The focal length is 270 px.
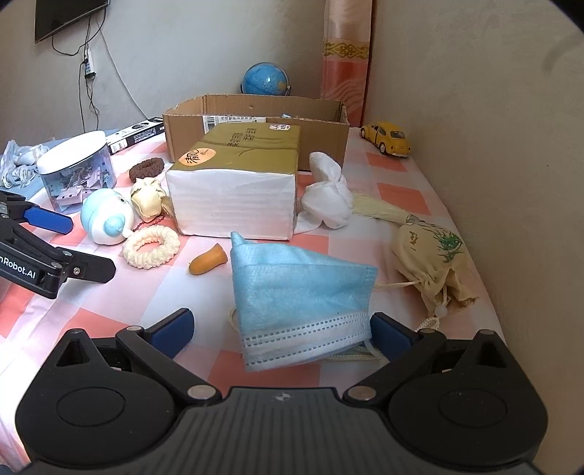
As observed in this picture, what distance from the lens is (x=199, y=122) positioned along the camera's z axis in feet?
0.937

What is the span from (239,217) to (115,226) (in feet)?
0.330

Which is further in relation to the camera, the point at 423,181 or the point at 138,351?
the point at 423,181

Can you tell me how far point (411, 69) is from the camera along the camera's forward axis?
14.74 inches

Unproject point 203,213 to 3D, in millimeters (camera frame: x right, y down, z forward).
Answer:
(-62, -28, 200)

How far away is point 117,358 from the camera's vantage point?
0.073 metres

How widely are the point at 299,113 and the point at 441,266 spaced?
12.76 inches

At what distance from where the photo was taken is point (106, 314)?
0.492 ft

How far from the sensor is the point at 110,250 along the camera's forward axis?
19.8 cm

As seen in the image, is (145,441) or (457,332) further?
(457,332)

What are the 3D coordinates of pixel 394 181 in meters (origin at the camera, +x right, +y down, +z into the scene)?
(0.136, -0.086, 0.311)

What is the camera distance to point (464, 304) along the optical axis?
13.6 centimetres

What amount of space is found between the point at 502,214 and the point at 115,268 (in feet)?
1.038

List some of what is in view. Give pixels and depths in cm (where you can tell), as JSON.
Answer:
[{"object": "blue face mask", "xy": [302, 300]}, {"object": "beige drawstring pouch", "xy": [430, 256], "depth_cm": 17.2}, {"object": "yellow toy car", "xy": [386, 138], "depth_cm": 38.0}, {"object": "white cloth", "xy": [329, 197], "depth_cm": 21.3}]

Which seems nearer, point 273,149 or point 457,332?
point 457,332

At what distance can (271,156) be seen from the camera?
0.195 metres

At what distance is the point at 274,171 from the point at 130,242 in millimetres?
124

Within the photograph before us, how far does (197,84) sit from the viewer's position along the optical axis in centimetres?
114.4
